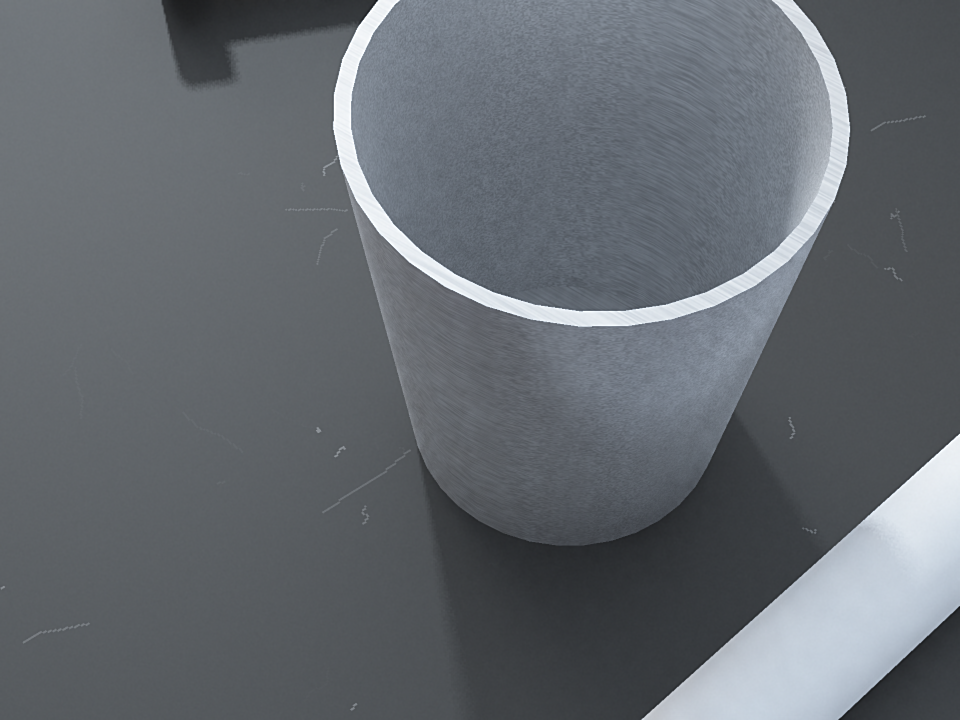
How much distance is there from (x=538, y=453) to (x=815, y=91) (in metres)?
0.08

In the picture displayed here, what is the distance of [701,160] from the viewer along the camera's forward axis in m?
0.51

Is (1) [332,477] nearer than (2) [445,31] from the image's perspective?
No

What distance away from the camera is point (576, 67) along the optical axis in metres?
0.51

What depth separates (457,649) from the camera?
511mm

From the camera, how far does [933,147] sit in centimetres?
58.0

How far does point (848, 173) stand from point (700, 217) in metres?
0.07

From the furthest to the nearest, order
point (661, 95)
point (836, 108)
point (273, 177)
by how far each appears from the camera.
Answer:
1. point (273, 177)
2. point (661, 95)
3. point (836, 108)

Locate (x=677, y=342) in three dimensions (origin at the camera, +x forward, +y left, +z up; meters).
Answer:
(0.444, -0.034, 0.003)

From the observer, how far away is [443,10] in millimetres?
482

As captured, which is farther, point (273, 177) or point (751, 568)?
point (273, 177)

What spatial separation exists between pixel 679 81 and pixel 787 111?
0.03m

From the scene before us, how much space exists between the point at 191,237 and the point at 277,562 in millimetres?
82

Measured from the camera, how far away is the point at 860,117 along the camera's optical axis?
0.58 metres

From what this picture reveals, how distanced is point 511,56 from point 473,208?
0.04 metres

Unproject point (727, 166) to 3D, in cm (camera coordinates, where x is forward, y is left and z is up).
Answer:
(50.5, -4.8, 3.7)

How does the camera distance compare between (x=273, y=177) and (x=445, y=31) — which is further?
(x=273, y=177)

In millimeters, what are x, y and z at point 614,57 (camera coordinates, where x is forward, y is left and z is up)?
(503, -26, 58)

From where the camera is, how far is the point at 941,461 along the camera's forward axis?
0.51 metres

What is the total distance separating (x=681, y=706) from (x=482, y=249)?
11.0 cm

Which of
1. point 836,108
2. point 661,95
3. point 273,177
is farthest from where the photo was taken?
point 273,177

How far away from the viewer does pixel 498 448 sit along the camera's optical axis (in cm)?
48.7

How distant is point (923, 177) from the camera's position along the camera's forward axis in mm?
576
